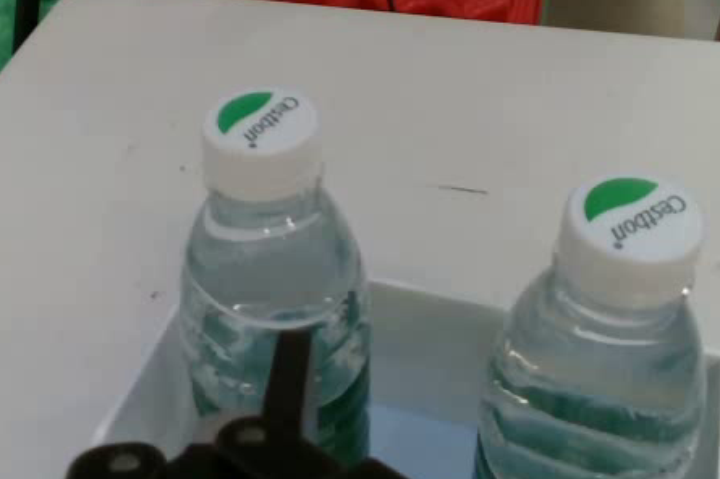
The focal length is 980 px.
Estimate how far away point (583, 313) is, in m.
0.24
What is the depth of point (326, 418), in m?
0.31
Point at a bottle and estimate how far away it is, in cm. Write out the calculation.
Location: (594, 397)
Endpoints: (498, 341), (702, 363)
Size in the image = sqrt((702 - 498)^2 + (363 - 341)^2) = 205 px
Actual size: about 5.3 cm
Distance from the camera = focal length * actual size / size in the image = 980 * 5.3 / 205 = 25.3 cm
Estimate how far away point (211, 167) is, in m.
0.26
